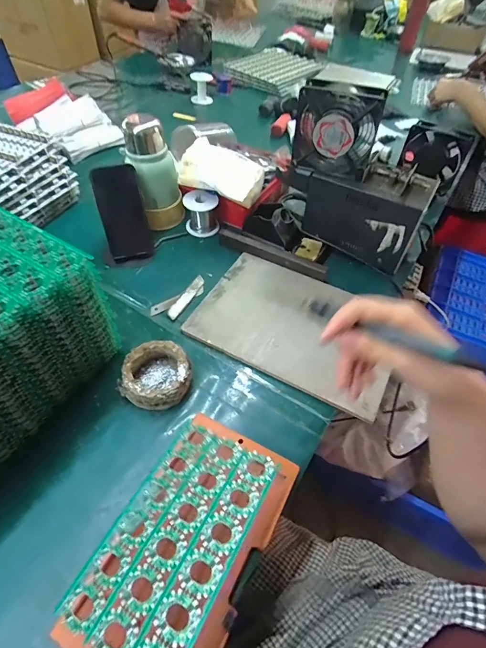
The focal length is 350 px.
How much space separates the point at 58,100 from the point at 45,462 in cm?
83.2

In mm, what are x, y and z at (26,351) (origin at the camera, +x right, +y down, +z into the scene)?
(-222, 28, 366)

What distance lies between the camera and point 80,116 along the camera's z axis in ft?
2.69

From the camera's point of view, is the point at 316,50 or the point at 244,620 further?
the point at 316,50

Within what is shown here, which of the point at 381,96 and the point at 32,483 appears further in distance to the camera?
the point at 381,96

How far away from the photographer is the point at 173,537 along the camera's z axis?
335 mm

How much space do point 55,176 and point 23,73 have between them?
6.841 ft

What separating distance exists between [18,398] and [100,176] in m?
0.36

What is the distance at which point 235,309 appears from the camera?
557 millimetres

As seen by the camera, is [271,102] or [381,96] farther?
[271,102]

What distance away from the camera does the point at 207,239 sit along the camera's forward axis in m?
0.68

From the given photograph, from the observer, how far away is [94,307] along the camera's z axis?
17.00 inches

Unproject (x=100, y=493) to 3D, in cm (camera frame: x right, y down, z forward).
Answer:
(-16.0, 19.1, 40.5)

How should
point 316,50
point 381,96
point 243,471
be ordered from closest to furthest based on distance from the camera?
point 243,471, point 381,96, point 316,50

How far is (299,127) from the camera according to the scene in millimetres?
534

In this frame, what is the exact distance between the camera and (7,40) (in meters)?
1.97

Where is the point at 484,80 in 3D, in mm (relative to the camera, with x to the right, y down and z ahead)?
(767, -773, 1103)

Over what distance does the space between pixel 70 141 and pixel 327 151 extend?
59.9cm

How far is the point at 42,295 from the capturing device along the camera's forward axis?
1.131ft

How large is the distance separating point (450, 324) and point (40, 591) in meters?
1.05

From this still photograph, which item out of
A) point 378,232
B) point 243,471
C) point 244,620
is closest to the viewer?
point 243,471

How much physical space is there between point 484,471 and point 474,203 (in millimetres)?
1051

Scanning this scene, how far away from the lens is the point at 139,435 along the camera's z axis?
44.6cm
